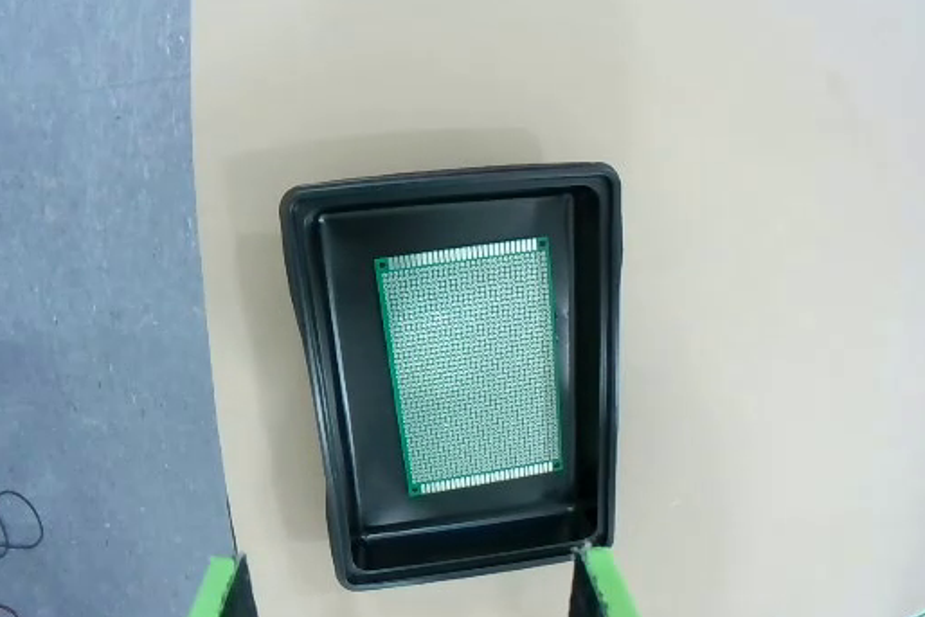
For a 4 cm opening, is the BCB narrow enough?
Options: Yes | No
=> No
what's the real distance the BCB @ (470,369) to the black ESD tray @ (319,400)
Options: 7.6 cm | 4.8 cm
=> 7.6 cm
